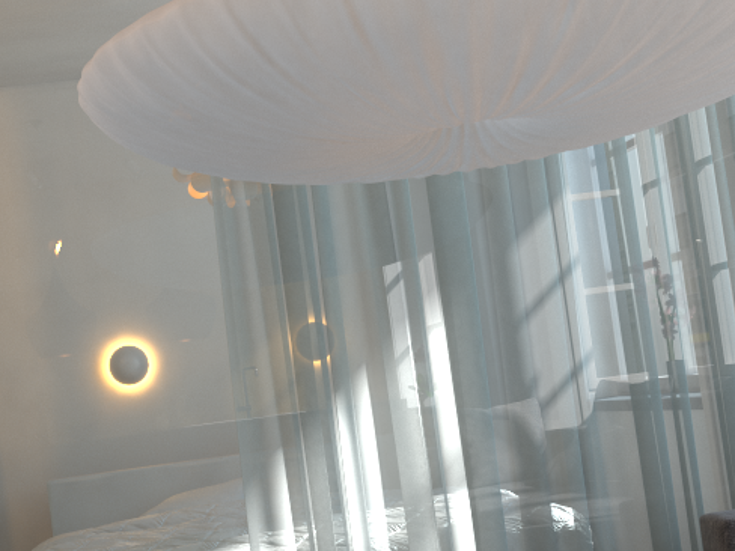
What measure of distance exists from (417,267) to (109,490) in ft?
3.46

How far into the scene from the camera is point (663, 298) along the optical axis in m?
3.89

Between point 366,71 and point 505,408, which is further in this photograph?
point 505,408

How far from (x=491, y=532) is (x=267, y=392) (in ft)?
2.43

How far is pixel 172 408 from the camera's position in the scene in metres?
3.59

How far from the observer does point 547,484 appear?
377 centimetres

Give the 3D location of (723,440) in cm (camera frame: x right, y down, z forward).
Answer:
(101, 47, 388)

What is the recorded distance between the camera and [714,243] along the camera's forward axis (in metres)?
3.94

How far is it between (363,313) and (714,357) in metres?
1.03

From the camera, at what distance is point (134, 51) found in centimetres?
216

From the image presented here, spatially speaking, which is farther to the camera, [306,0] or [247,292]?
[247,292]

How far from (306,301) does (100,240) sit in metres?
0.59

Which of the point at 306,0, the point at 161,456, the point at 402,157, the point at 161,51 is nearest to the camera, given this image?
the point at 306,0

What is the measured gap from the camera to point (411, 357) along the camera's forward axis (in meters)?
3.73

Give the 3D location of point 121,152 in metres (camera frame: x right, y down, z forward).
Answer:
(-0.68, -0.34, 3.63)

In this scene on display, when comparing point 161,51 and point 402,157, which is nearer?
point 161,51

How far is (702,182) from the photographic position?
3954 millimetres

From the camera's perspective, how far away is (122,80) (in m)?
2.25

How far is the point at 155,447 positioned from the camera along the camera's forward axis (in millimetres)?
3565

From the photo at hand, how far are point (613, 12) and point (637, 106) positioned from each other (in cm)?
47

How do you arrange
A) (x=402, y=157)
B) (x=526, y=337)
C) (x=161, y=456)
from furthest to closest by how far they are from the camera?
(x=526, y=337) > (x=161, y=456) > (x=402, y=157)

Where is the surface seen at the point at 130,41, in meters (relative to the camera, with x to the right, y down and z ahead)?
(-0.39, -0.38, 2.16)

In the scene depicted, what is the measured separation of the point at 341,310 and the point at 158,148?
4.21ft
